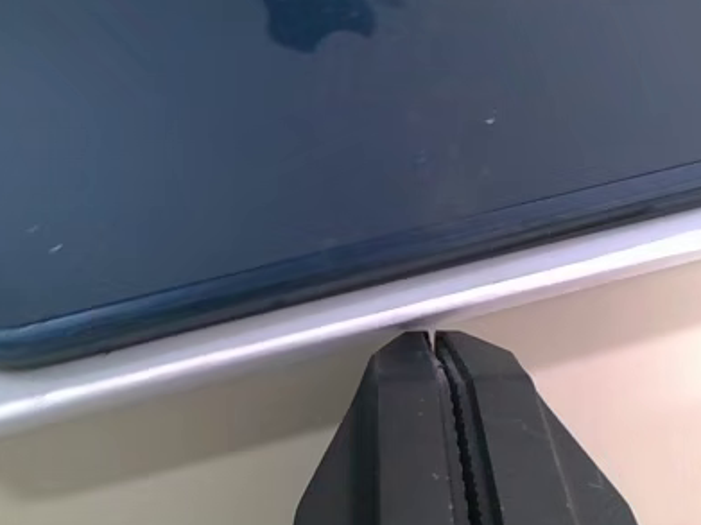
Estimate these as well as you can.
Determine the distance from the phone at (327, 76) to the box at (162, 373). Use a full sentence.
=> Measured point to point, the phone at (327, 76) and the box at (162, 373) are 4.4 centimeters apart.
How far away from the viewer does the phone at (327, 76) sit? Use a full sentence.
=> Seen from the camera, the phone at (327, 76) lies at a depth of 9.4 centimeters.
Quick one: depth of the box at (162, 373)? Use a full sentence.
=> The picture puts the box at (162, 373) at a depth of 8.6 centimeters.
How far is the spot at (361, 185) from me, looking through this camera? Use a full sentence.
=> Relative to the camera, the spot at (361, 185) sits at a depth of 9.1 centimeters.
